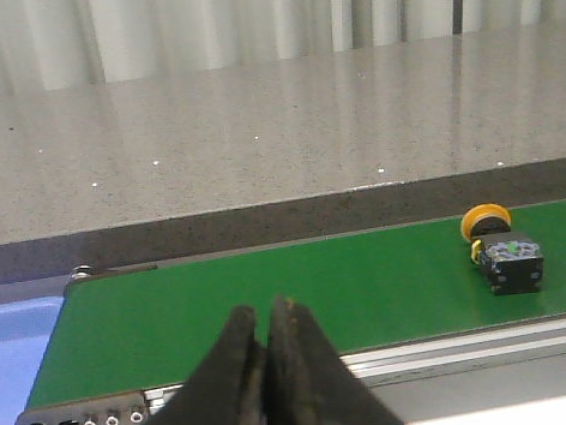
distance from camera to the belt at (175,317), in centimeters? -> about 43.8 cm
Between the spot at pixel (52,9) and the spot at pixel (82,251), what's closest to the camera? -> the spot at pixel (82,251)
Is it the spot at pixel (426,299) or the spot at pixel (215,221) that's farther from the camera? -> the spot at pixel (215,221)
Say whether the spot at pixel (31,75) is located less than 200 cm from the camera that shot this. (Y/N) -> Y
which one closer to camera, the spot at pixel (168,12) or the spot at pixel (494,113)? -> the spot at pixel (494,113)
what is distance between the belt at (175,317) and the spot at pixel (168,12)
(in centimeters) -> about 78.9 cm
